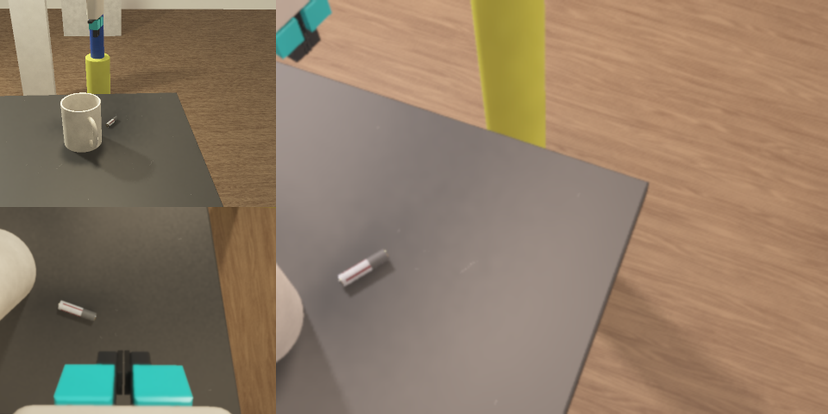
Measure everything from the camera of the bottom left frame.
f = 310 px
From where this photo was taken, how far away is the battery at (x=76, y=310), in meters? Close to 0.352 m.
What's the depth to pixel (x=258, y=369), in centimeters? Around 130.1 cm.
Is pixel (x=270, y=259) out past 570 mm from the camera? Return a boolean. true
